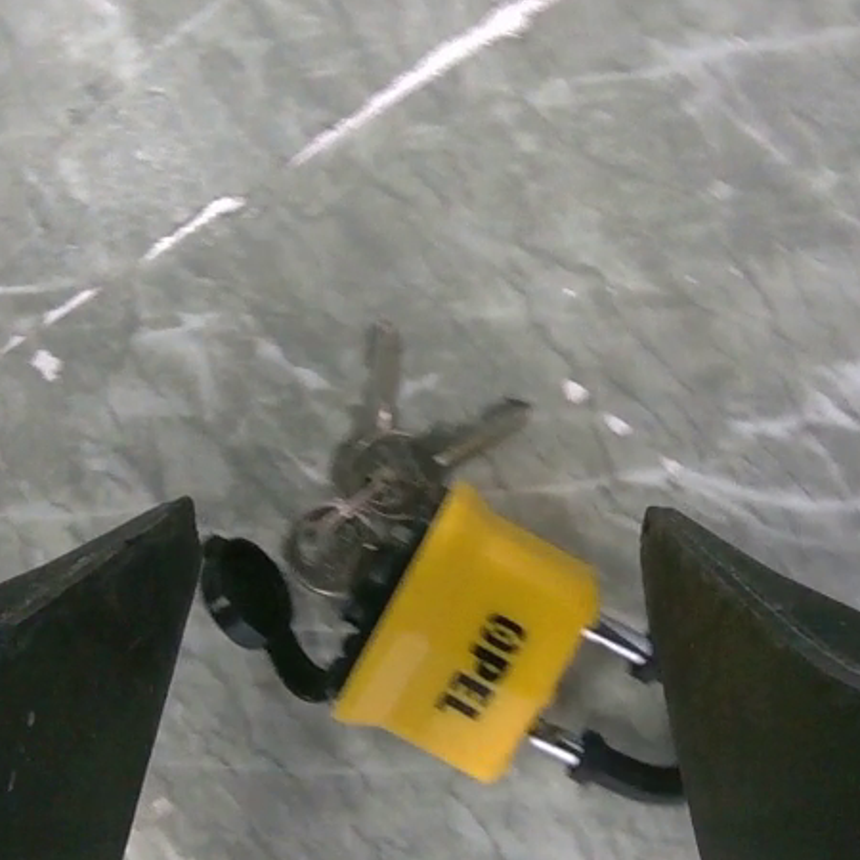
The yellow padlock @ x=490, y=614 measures 3 cm across.
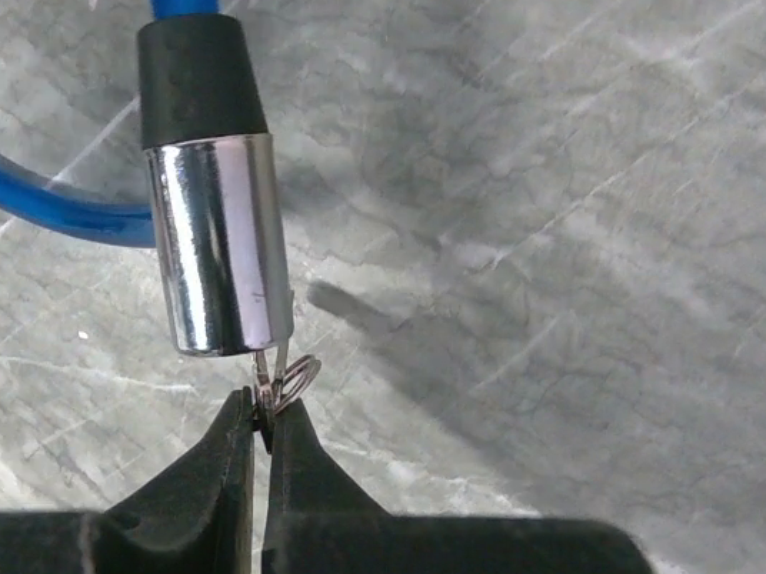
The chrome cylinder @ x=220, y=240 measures 2 cm across.
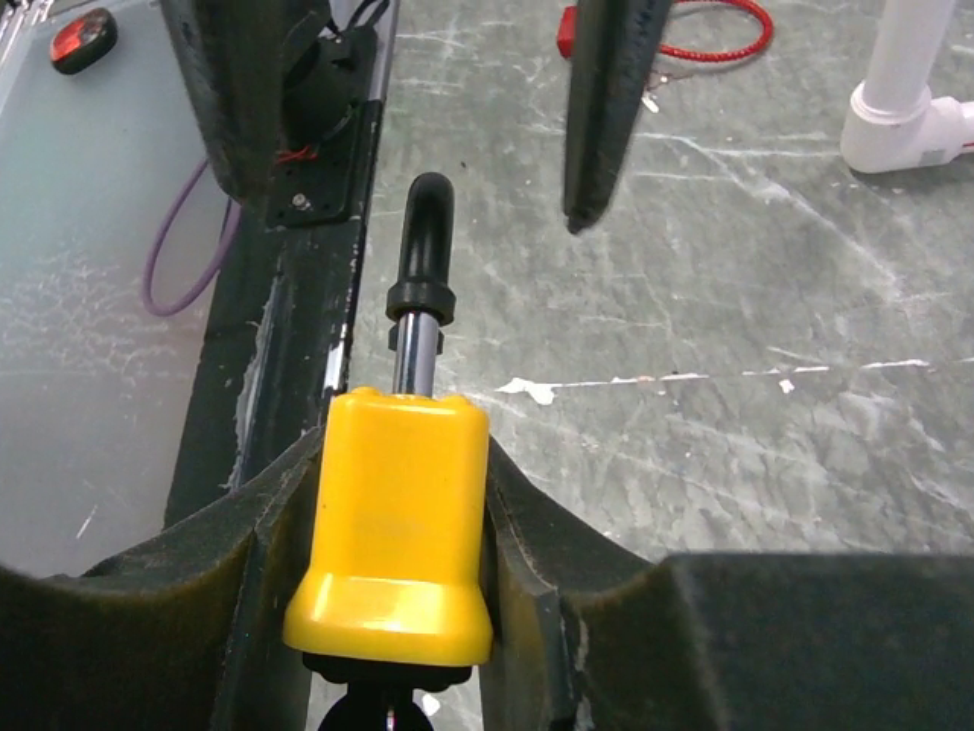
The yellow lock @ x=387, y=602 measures 2 cm across.
